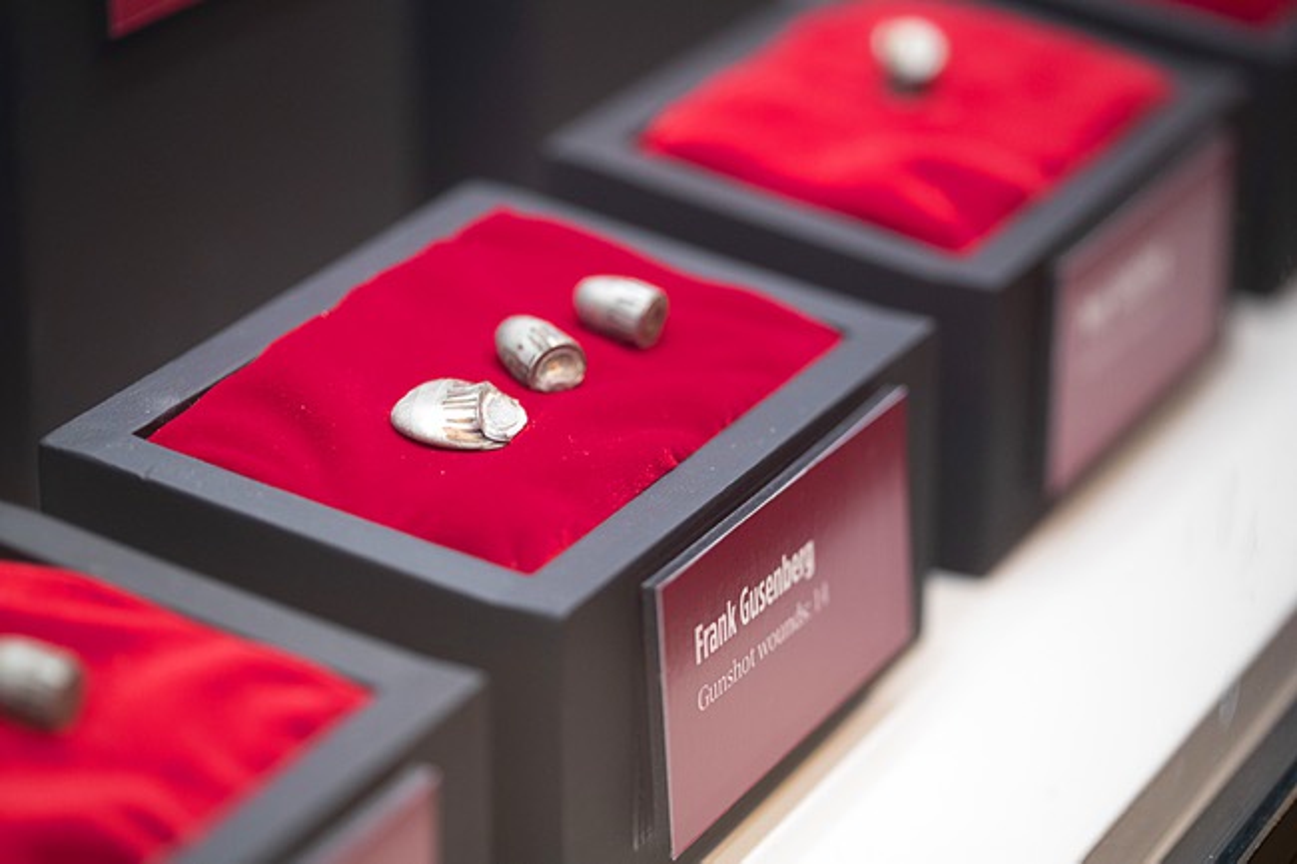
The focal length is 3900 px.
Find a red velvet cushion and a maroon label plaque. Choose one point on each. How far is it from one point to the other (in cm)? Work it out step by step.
Red velvet cushion: at (451, 338), depth ≈ 72.3 cm
Maroon label plaque: at (783, 617), depth ≈ 69.6 cm
Gap in the image plane ≈ 7.9 cm
Depth gap = 72.3 − 69.6 = 2.7 cm
Straight-line distance = √(gap in the image plane² + depth gap²) = √(7.9² + 2.7²) = 8.3 cm
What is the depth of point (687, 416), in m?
0.70
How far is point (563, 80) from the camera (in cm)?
92.8
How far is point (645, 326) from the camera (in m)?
0.72
